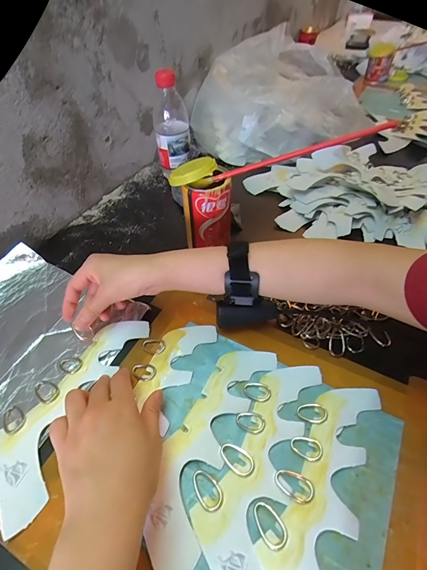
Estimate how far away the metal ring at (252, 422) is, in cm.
31.3
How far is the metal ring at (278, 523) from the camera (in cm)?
25.6
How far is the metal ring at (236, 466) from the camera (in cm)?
28.9
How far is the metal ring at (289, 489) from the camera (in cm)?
27.5
